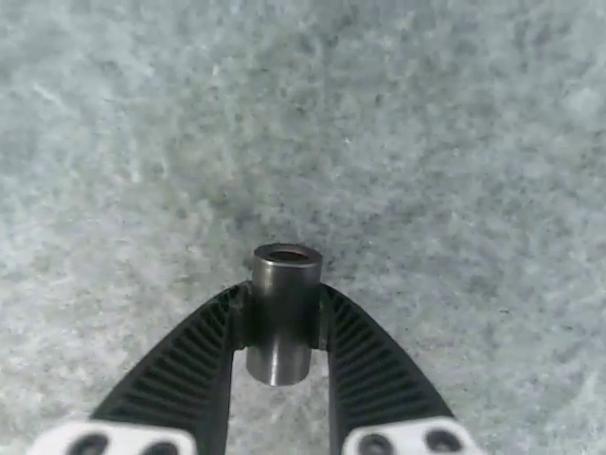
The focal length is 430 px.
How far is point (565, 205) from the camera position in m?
0.12

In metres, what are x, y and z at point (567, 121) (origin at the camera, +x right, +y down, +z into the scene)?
(0.069, -0.029, 0.115)

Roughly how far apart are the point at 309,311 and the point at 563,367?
0.09 m

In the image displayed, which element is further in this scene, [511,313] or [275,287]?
[511,313]

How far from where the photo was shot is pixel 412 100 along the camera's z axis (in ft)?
0.38

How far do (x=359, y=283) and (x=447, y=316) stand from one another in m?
0.03

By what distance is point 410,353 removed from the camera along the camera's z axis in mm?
135

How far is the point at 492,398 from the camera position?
0.457 feet

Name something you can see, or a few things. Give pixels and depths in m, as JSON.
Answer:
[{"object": "sleeve", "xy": [281, 321], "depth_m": 0.110}]

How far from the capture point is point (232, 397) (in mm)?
141

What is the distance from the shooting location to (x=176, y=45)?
0.11 metres

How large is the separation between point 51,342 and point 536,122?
6.42 inches

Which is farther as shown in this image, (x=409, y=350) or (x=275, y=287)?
(x=409, y=350)

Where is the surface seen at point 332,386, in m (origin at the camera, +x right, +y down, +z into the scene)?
(0.004, 0.034, 0.091)

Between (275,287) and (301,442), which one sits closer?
(275,287)

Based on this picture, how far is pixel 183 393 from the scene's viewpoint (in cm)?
8.5

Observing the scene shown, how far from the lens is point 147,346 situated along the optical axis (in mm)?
139
